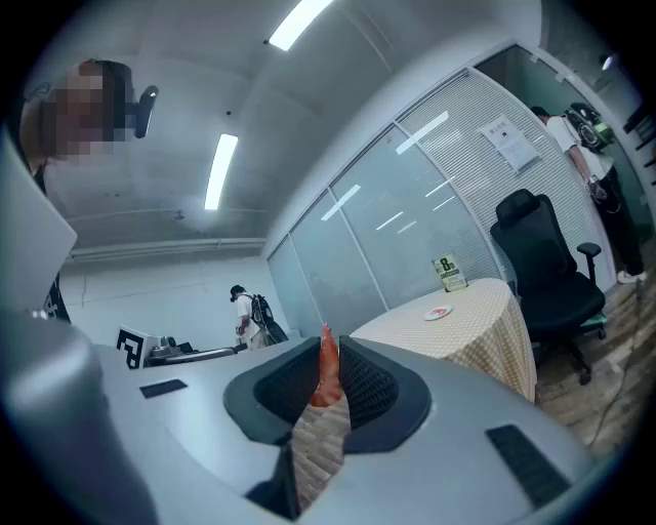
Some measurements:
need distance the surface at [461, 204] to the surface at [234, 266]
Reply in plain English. About 3.59 meters apart.
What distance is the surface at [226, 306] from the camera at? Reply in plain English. Roughly 2.48 meters from the viewpoint.
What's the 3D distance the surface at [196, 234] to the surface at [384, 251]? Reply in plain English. About 3.33 meters.
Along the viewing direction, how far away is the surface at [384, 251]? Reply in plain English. Its depth is about 1.51 meters.
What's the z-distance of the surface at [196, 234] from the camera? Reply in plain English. Roughly 2.48 meters.
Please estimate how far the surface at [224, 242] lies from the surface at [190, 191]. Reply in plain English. It comes to 1.07 meters.
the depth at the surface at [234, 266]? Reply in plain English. 2.89 meters, roughly.
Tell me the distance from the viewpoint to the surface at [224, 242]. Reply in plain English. Maybe 2.46 meters.
